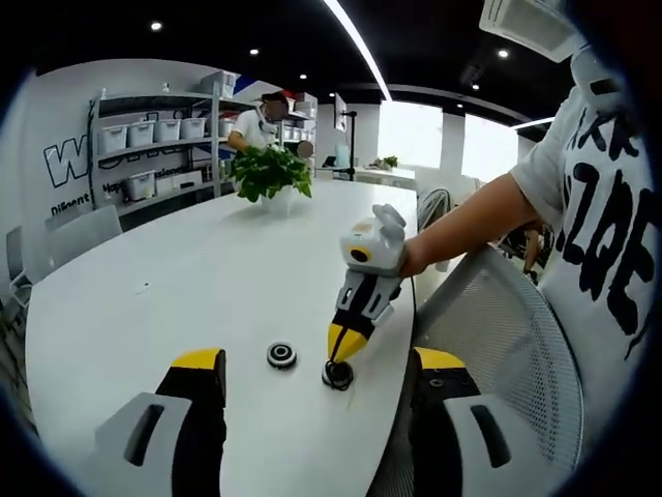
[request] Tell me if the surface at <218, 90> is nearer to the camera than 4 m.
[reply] yes
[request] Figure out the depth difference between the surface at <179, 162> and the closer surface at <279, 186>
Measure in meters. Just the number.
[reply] 1.361
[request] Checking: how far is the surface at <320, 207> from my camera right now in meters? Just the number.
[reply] 1.051
